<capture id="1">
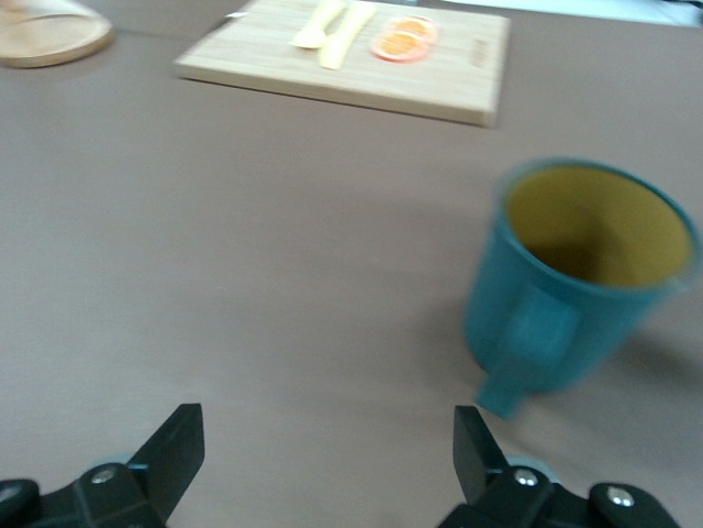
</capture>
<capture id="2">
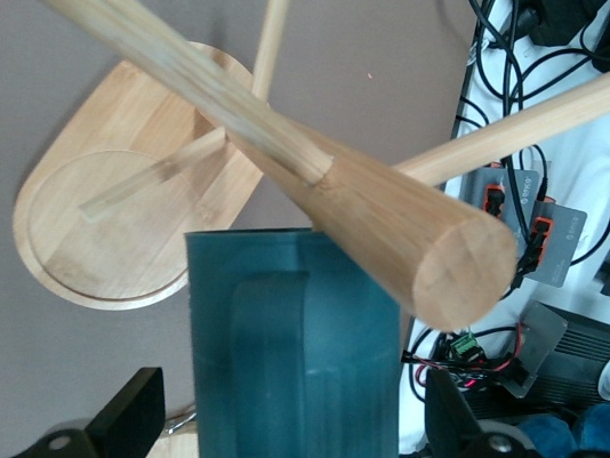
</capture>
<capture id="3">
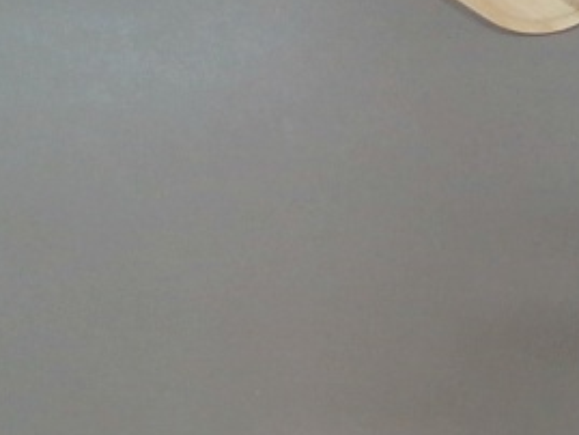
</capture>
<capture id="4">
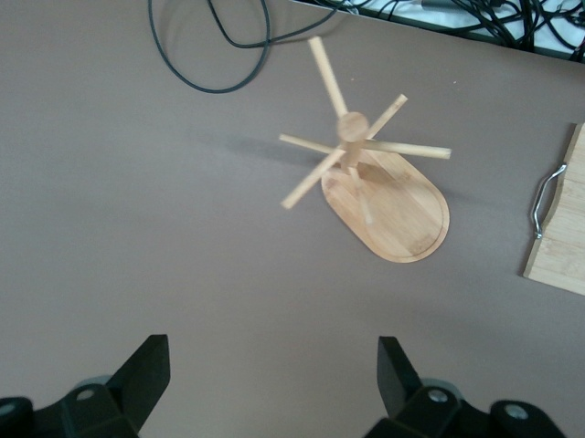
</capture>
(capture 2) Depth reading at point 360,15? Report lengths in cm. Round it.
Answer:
Approximately 35cm
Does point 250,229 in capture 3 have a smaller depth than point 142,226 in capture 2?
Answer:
No
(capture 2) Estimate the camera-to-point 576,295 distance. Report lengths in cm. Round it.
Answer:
Approximately 60cm
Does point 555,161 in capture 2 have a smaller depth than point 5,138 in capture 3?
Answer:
Yes
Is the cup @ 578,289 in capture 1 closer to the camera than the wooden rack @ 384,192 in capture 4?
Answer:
Yes
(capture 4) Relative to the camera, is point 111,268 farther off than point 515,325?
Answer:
Yes
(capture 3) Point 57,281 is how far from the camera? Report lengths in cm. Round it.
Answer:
Approximately 69cm
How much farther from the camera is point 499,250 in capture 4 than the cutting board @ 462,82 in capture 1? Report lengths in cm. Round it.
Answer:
12cm
